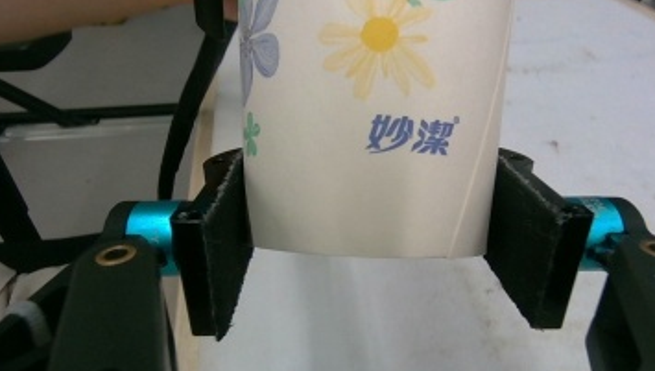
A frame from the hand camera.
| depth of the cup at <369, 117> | 0.070 meters. |
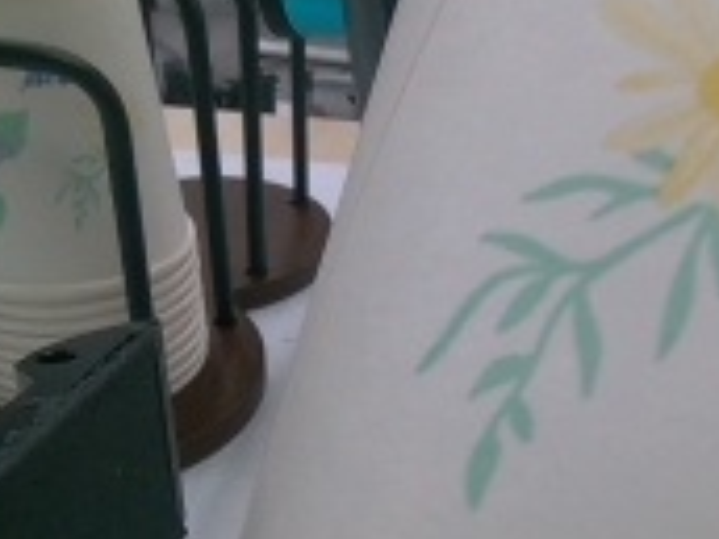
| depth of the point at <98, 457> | 0.079 meters. |
